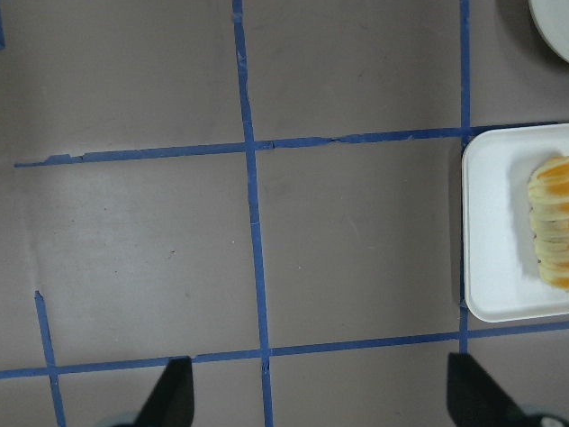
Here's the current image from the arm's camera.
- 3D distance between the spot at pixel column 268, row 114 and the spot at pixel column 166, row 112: 10.8 centimetres.
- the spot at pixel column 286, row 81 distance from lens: 44.2 centimetres.
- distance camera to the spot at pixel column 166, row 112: 44.1 centimetres.
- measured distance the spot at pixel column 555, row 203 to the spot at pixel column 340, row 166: 22.9 centimetres.
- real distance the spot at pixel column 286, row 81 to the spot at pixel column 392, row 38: 12.1 centimetres.
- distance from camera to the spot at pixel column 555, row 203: 43.8 centimetres.
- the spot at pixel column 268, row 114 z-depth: 44.7 centimetres.
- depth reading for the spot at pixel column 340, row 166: 45.9 centimetres.
